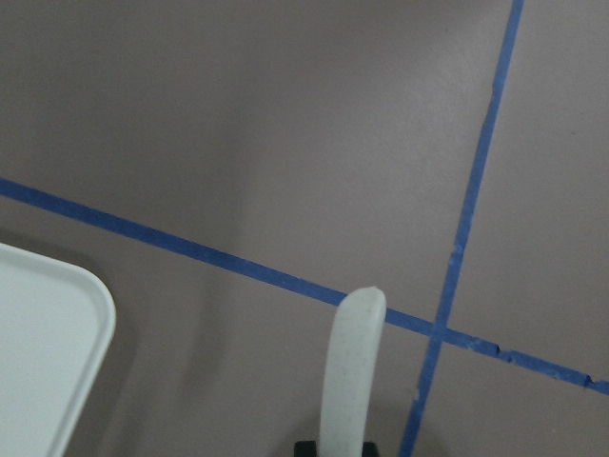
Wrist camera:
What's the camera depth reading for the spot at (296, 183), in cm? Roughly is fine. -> 30 centimetres
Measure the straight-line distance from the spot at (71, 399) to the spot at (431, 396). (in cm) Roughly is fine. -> 22 centimetres
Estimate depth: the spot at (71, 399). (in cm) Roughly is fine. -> 25 centimetres
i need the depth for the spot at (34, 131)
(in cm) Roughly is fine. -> 27 centimetres
